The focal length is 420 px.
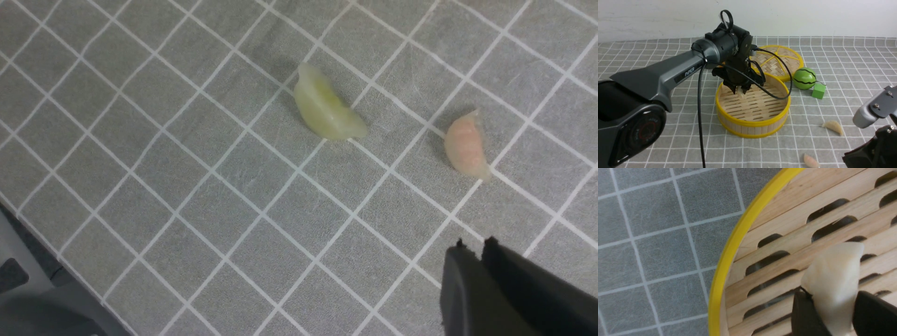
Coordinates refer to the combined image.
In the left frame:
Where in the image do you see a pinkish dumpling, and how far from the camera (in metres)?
(465, 147), 0.261 metres

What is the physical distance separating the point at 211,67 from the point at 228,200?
0.101m

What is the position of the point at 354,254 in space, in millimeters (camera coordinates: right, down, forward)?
(31, 52, 278)

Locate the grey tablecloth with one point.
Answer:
(187,164)

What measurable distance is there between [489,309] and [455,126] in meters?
0.200

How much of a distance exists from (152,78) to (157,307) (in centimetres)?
16.7

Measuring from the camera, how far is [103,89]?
32.7 cm

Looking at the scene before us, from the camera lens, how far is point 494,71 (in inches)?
11.17

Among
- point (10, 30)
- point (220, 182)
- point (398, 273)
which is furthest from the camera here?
point (10, 30)

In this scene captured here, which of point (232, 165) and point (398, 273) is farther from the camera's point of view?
point (232, 165)

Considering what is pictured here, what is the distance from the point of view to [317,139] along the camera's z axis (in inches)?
11.58

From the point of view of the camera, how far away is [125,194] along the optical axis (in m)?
0.310

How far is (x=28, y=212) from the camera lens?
0.320m

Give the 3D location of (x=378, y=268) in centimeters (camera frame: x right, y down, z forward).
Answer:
(4.6, 6.0, 27.4)

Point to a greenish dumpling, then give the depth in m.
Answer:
[327, 112], 0.275 m

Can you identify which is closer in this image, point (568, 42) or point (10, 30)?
point (568, 42)

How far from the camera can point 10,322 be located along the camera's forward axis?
0.462 meters

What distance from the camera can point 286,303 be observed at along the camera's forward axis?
0.279 m

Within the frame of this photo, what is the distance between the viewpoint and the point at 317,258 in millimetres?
280

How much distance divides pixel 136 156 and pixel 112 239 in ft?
0.203
